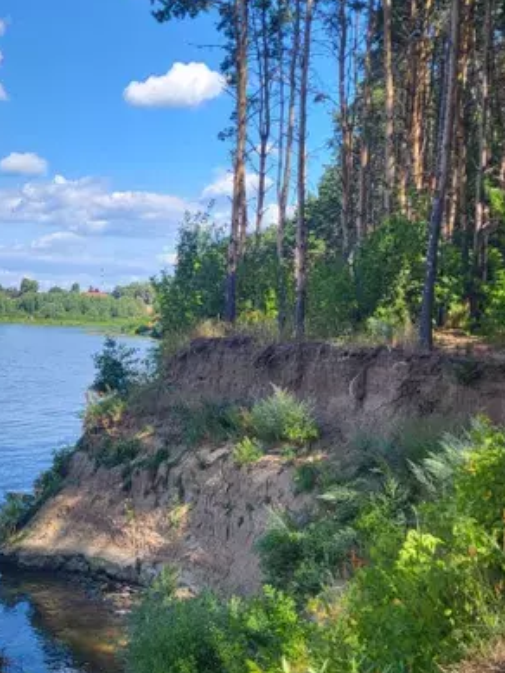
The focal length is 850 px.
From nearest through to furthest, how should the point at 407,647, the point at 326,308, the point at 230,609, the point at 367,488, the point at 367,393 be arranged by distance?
1. the point at 407,647
2. the point at 230,609
3. the point at 367,488
4. the point at 367,393
5. the point at 326,308

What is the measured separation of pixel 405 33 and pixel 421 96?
318 centimetres

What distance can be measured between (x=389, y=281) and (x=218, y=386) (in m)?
5.30

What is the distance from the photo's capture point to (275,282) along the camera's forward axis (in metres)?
27.7

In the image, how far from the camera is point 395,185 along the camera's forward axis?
1099 inches

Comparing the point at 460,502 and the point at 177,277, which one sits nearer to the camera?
the point at 460,502

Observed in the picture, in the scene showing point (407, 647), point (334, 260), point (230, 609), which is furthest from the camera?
point (334, 260)

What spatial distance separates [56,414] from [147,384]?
2666 cm

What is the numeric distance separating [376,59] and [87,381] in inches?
1976

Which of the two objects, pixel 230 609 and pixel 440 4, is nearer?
pixel 230 609

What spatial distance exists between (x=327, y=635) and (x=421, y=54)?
27.5 meters

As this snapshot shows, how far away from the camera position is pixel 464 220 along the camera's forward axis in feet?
79.6

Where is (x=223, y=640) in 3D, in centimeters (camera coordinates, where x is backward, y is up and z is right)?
(-1049, -383, -36)

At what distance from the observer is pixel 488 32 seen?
24.4 meters

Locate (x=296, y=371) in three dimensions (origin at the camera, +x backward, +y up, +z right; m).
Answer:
(-20.31, -0.84, 1.02)

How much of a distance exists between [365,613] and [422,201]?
63.6ft

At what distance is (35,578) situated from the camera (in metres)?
20.4

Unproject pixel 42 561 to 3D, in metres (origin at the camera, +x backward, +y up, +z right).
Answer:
(-21.07, -5.76, -5.37)

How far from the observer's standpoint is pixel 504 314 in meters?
16.7

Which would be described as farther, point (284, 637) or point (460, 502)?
point (284, 637)

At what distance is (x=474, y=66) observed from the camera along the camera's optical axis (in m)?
31.7

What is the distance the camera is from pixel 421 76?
101ft

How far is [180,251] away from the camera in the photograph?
30.9 m
